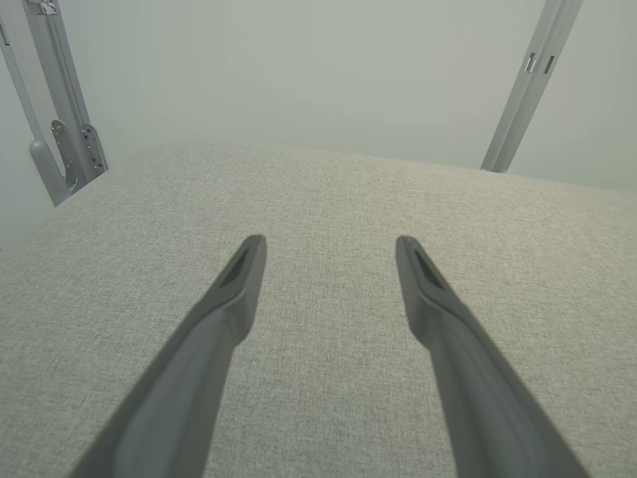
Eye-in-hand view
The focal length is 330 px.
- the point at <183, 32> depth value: 25.7 inches
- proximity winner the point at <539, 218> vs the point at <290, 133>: The point at <539, 218>
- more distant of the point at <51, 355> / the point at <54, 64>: The point at <54, 64>
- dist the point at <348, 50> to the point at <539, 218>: 20.0 inches
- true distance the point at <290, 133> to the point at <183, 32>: 12.0 inches
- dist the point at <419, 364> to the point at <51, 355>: 8.8 inches
